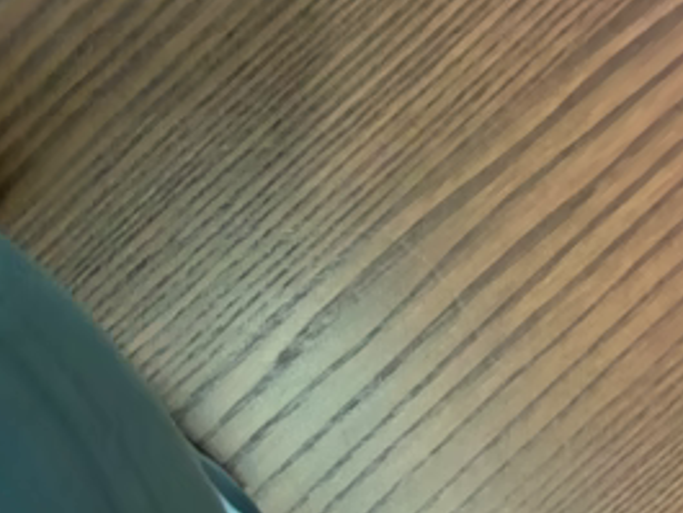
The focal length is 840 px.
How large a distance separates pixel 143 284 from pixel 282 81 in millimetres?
52

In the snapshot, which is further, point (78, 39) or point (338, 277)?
point (338, 277)

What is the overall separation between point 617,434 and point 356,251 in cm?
10.5

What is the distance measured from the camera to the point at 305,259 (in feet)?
0.621

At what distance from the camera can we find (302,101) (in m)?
0.177

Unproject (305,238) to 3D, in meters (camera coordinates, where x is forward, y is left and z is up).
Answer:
(0.188, 0.009, 0.004)

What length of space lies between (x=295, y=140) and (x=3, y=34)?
0.061 m

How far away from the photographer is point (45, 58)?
0.508ft

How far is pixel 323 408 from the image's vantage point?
20.5 cm

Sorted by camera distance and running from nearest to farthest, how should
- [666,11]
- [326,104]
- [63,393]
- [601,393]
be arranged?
[63,393] → [326,104] → [666,11] → [601,393]

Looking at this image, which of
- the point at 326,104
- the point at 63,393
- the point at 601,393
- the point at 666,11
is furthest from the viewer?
the point at 601,393

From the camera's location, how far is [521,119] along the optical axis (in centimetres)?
19.8

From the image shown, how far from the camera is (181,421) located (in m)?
0.191

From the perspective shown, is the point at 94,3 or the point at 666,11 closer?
the point at 94,3

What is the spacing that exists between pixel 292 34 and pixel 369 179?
0.036m

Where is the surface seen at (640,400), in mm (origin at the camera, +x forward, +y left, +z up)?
(244, -84, -41)

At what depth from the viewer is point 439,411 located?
21.9 centimetres

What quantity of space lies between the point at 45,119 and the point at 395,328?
95 millimetres

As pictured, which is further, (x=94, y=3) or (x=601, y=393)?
(x=601, y=393)

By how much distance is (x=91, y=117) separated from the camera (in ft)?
0.530

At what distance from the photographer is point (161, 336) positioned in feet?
0.597

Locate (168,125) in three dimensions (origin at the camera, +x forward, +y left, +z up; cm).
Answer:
(16.8, 3.5, 2.6)

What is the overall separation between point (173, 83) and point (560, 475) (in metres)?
0.157
